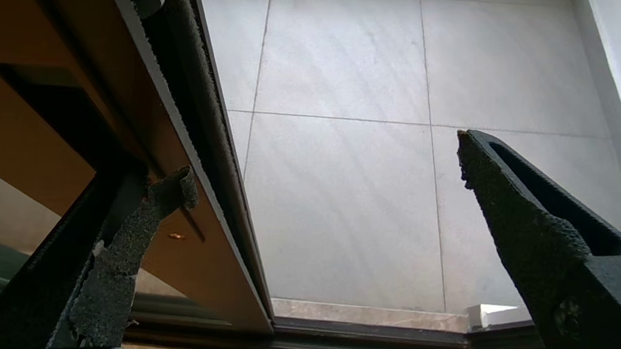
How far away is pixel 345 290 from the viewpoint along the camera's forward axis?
1.191 metres

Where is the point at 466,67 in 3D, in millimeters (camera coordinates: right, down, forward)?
(577, -402, 1527)

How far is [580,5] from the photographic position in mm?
1656

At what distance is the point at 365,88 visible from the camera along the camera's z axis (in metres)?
1.451

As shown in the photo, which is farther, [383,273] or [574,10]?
[574,10]

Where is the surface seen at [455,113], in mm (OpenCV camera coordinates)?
(505, -216, 1445)

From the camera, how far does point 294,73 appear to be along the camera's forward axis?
1452 mm

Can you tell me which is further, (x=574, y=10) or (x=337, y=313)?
(x=574, y=10)

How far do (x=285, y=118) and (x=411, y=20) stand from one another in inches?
26.22

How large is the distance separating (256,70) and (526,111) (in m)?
0.979

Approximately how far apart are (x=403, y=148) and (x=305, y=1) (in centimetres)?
71.7

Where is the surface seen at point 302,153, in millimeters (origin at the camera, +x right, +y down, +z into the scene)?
(-30, -69, 1337)

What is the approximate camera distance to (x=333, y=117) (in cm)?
139.7

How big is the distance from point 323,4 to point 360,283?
3.508 ft

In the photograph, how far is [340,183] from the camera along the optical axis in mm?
1308

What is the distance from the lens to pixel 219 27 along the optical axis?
150.8 cm

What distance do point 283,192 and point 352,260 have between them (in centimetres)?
29.5

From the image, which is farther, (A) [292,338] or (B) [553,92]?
(B) [553,92]

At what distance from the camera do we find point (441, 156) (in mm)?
1376

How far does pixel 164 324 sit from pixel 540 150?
52.41 inches

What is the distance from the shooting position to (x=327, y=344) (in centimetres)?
110.0
